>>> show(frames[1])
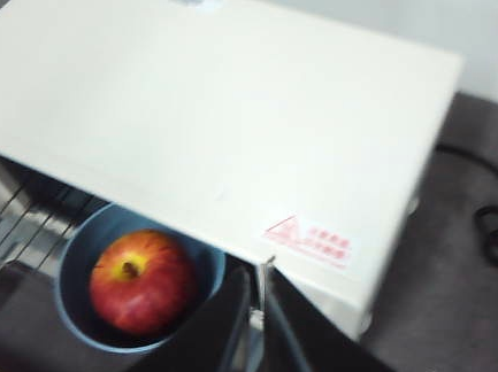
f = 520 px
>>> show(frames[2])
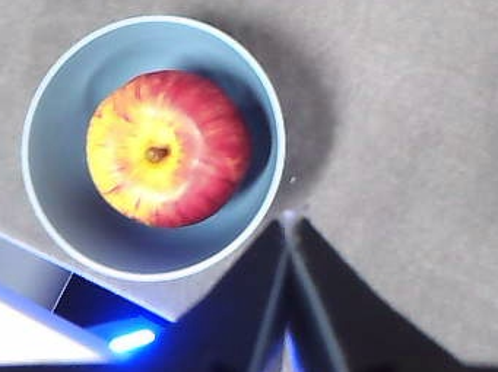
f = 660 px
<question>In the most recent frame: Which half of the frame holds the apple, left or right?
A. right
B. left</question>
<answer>B</answer>
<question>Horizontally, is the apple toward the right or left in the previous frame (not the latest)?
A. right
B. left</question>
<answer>B</answer>
